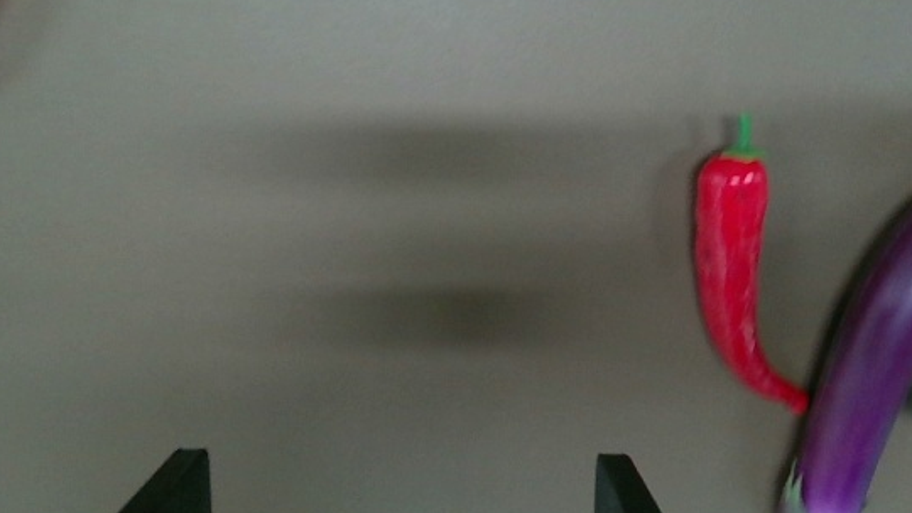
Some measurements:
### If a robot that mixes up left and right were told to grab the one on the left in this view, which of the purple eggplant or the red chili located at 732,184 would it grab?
The purple eggplant.

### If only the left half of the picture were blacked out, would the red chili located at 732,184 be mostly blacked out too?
No.

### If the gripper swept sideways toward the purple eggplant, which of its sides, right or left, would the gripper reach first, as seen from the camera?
Left.

